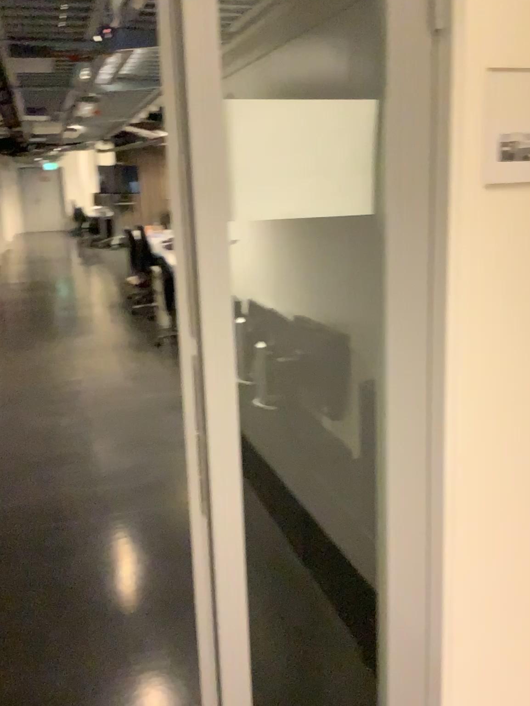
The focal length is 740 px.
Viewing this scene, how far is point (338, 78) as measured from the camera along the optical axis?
112 inches

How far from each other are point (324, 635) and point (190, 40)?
195 cm

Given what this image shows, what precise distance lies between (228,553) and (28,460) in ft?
9.65

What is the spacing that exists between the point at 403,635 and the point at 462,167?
3.25 ft

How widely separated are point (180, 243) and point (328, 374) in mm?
1532

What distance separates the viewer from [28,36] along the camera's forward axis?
291 cm

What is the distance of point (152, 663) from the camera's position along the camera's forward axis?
7.88 feet

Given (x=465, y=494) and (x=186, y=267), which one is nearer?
(x=186, y=267)

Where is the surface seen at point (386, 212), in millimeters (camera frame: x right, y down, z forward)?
(237, -274, 1421)

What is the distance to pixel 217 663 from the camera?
1.50 metres

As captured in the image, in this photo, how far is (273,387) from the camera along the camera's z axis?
3008mm

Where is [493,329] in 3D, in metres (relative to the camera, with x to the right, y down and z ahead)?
(0.47, -0.05, 1.50)

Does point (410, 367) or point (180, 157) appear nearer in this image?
point (180, 157)

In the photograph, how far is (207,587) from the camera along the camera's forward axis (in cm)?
149

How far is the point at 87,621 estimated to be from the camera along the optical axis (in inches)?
104

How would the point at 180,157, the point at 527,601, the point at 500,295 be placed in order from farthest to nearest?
1. the point at 527,601
2. the point at 500,295
3. the point at 180,157

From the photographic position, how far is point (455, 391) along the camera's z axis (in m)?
1.51

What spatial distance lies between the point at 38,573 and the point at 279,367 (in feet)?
4.13

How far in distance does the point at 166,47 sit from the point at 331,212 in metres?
0.41

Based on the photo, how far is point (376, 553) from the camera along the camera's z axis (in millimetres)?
1553

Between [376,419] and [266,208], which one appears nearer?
[266,208]

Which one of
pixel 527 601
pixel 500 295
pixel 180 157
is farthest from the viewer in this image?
pixel 527 601

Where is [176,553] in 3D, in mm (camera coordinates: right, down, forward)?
(-366, 830, 3087)
